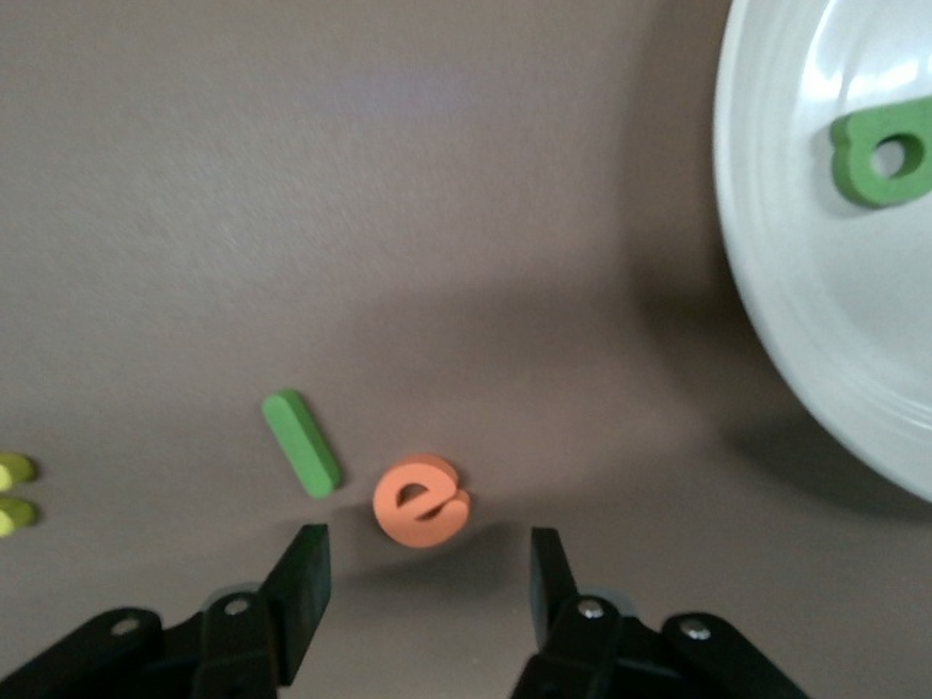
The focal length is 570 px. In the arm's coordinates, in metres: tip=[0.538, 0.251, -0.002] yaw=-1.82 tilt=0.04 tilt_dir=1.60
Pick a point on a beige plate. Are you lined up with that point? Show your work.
Beige plate: pixel (787, 291)
Going straight down, the gripper lands at: (434, 546)
Error right in the picture ≈ 0.093 m
Error up in the picture ≈ 0.075 m
Picture right, in the arm's axes = (cos(yaw), sin(yaw)) = (cos(-1.82), sin(-1.82)) = (-0.247, -0.969)
Picture up, in the arm's axes = (-sin(yaw), cos(yaw)) = (0.969, -0.247)
Move = error right × picture right + error up × picture up = 0.093 × (-0.247, -0.969) + 0.075 × (0.969, -0.247) = (0.050, -0.109) m
Goal = tip + move = (0.538, 0.251) + (0.050, -0.109) = (0.588, 0.142) m
Distance to move = √(0.050² + (-0.109)²) = 0.120 m
Lined up (within 0.02 m)? 0.120 ≥ 0.02, so no
